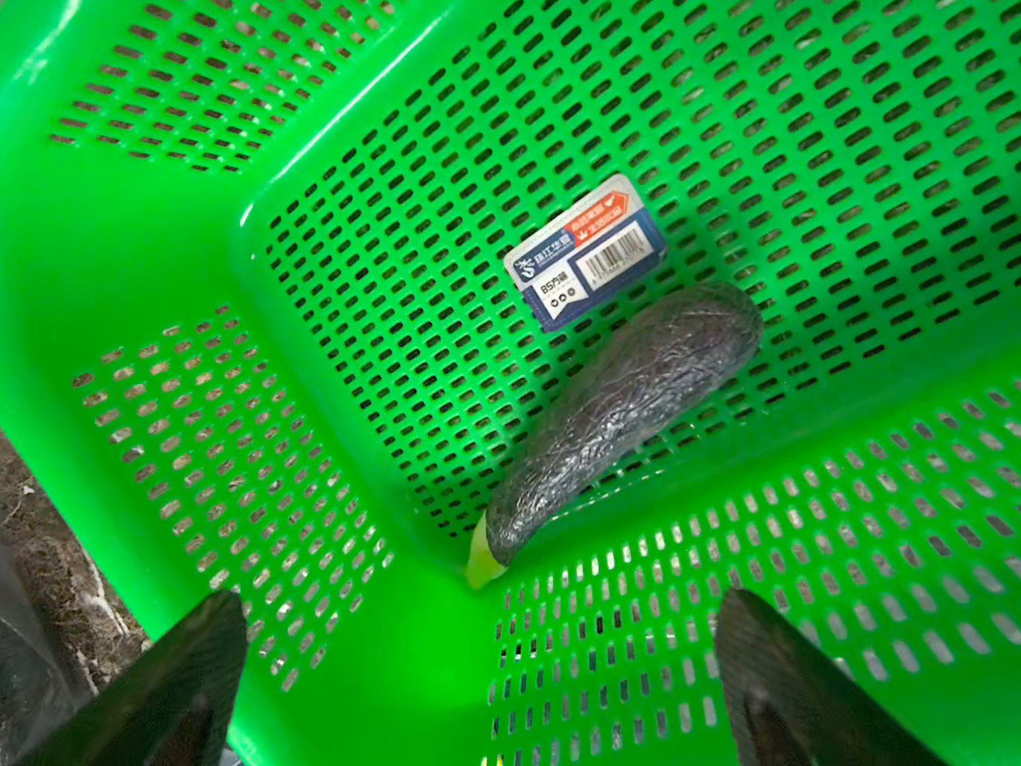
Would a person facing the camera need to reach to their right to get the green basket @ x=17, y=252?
yes
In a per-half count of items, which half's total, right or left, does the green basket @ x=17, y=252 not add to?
right
